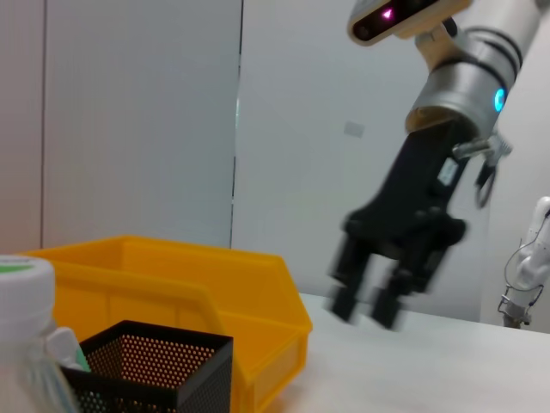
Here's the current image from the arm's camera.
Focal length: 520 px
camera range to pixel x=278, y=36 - 84.6cm
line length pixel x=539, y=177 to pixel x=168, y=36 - 214.9cm
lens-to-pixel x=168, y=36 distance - 68.1cm
